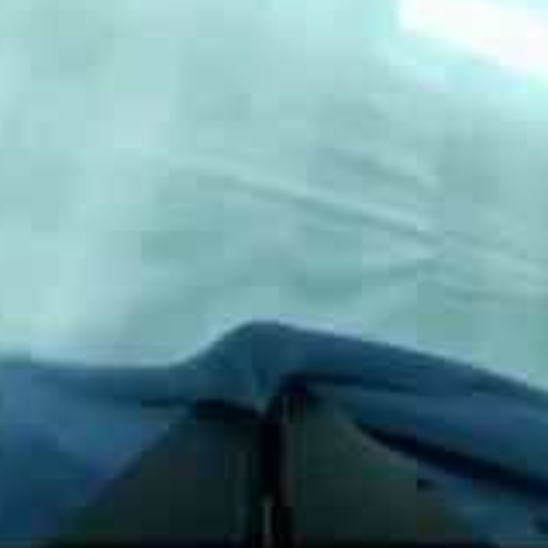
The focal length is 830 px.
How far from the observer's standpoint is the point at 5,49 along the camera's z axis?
0.391m

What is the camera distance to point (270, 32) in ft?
1.438

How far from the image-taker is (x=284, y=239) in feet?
1.385

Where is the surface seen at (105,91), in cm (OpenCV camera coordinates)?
(-8.2, -8.9, 40.4)

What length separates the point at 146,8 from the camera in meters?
0.418

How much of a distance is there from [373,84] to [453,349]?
5.94 inches

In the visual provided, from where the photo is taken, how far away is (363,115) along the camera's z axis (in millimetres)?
449

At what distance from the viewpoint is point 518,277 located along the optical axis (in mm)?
465

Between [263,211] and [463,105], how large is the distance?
14.0cm

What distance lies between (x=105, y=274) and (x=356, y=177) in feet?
0.471

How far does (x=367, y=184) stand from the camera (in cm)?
44.3

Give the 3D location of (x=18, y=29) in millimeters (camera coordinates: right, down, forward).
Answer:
(-121, -117, 395)

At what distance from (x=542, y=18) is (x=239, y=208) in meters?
0.231

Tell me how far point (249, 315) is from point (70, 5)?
176 millimetres

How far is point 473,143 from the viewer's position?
1.539ft

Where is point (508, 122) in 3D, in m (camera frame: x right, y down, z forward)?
(0.136, -0.088, 0.479)

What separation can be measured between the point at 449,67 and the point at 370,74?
5.1 cm

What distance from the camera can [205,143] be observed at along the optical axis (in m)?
0.417
